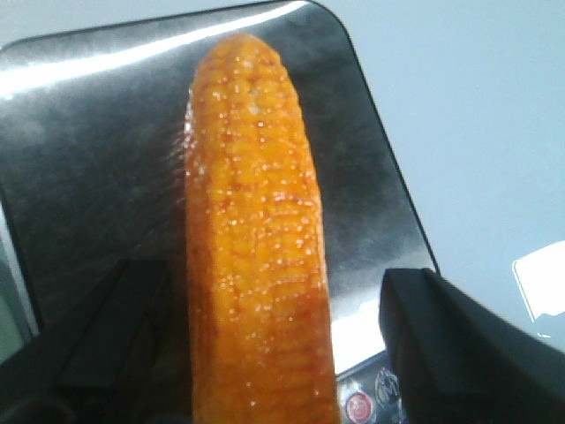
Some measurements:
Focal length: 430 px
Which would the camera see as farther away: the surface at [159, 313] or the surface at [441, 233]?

the surface at [441, 233]

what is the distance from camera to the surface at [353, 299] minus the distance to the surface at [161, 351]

about 2.4 cm

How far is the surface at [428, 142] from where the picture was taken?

about 22.8 cm

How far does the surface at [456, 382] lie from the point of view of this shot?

about 7.5 cm

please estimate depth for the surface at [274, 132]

about 11.7 cm

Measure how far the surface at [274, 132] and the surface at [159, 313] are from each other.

about 5.4 cm

